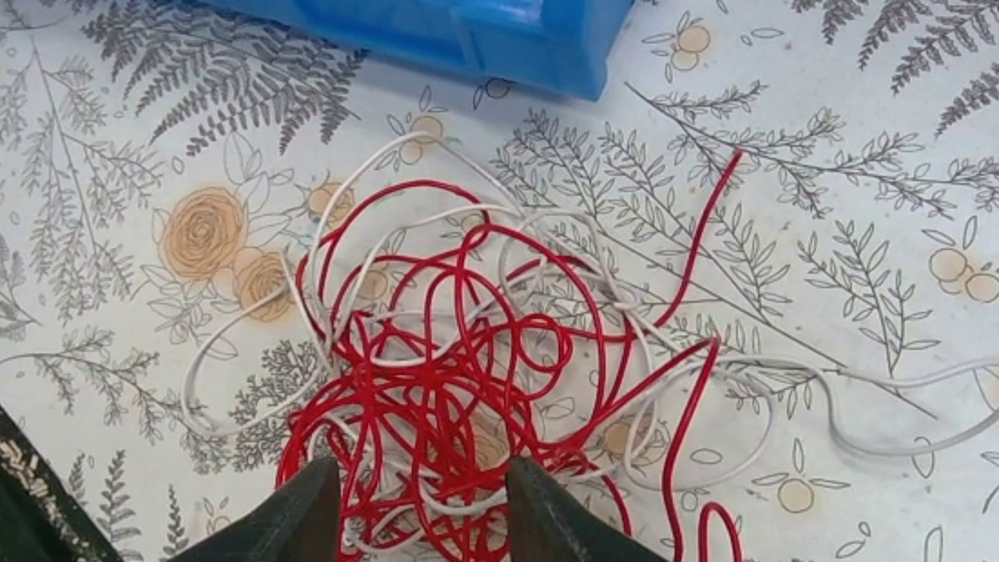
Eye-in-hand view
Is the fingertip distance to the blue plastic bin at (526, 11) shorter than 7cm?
No.
